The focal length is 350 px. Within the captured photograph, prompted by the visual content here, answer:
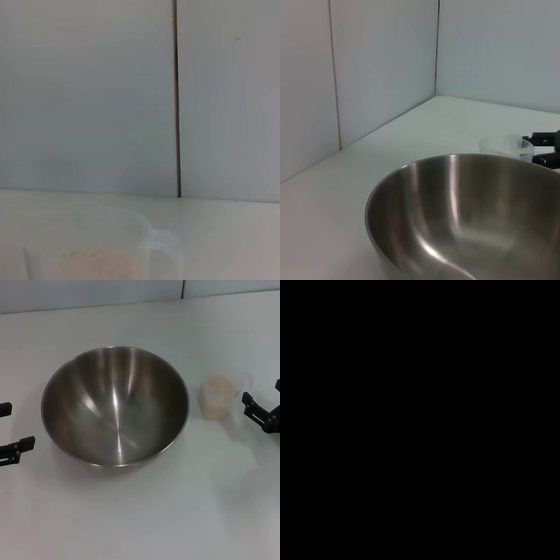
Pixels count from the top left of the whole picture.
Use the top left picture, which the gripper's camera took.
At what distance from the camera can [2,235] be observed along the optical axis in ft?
1.271

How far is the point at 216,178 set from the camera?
47.2 centimetres

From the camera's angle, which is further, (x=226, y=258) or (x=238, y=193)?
(x=238, y=193)

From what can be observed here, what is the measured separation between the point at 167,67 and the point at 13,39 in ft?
0.741

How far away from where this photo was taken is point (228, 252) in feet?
1.103

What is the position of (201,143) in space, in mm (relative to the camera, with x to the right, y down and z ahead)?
(81, 5, 465)

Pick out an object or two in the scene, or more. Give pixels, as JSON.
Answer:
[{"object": "cup", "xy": [105, 256]}]

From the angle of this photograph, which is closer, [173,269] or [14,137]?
[173,269]

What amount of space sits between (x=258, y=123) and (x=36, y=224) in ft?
0.968

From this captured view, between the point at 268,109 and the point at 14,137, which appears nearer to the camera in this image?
the point at 268,109

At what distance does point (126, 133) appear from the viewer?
1.602ft

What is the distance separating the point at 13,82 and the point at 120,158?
192 millimetres

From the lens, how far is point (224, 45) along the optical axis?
17.00 inches

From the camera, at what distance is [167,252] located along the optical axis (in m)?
0.339

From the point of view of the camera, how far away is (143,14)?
447 mm

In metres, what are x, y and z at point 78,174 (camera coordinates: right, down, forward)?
(-0.090, 0.051, 0.522)

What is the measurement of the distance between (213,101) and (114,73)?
136 mm

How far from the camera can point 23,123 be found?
0.527 m
